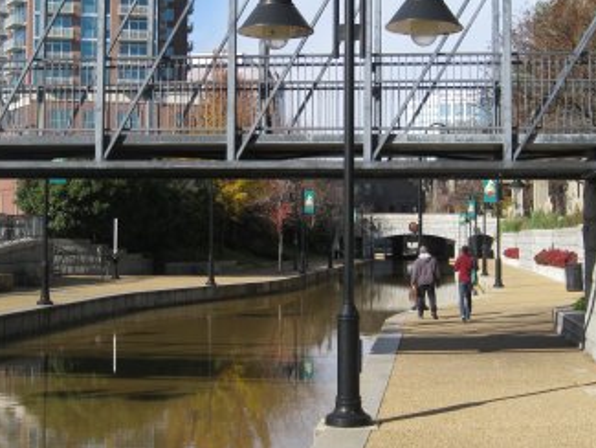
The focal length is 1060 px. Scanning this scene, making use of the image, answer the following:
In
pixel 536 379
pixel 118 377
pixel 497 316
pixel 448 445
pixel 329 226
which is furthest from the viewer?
pixel 329 226

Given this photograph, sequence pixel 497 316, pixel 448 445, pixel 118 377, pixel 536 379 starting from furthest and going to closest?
pixel 497 316 → pixel 118 377 → pixel 536 379 → pixel 448 445

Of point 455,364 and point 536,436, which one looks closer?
point 536,436

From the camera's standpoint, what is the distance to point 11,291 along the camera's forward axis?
35.0 m

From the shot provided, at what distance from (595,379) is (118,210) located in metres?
39.5

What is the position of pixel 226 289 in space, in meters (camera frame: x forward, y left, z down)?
(40.11, 2.69, 2.44)

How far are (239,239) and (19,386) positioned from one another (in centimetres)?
5409

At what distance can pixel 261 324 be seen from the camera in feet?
96.5

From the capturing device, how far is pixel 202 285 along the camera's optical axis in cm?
4004

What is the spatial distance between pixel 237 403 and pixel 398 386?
2.89m

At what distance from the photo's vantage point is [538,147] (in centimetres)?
1570

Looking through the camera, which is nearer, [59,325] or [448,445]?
[448,445]

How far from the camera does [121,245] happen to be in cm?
5288

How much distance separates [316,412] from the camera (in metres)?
14.6

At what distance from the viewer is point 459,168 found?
15.4 m

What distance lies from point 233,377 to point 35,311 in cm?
926

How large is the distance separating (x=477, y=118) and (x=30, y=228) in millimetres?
30302

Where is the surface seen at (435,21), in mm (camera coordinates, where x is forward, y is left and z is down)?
(10222, -1331, -1960)

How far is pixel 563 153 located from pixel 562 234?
33025 mm

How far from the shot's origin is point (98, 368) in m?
19.3

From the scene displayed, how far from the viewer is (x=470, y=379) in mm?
14215

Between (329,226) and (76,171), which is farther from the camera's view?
(329,226)

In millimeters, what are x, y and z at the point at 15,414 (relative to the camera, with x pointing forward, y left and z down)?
(14281, 3760, 2522)
